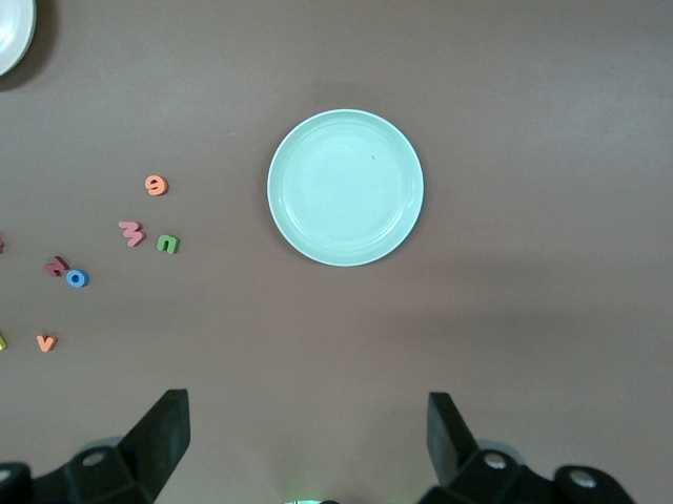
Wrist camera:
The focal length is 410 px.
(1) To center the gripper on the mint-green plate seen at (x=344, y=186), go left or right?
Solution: right
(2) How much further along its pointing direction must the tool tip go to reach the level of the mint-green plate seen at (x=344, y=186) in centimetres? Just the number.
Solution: 38.9
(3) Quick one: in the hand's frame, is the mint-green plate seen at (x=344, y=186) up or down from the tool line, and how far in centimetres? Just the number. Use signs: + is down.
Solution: -10.4
